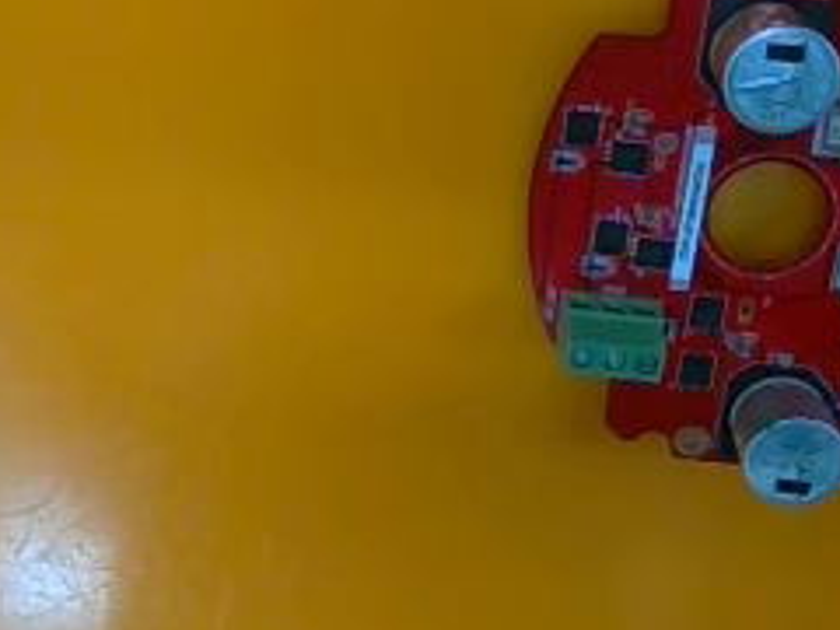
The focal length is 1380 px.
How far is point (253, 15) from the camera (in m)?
0.213
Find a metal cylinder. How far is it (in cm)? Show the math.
Position in the image: (785, 442)
Opposite edges: (767, 376), (809, 502)
Span in pixels = √((809 − 767)² + (502 − 376)²) = 133 px
Actual span ≈ 2.1 cm
Depth = focal length × actual span ÷ span in pixels = 1380 × 2.1 ÷ 133 = 21.8 cm
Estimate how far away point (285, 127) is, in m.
0.220
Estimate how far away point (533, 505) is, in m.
0.247
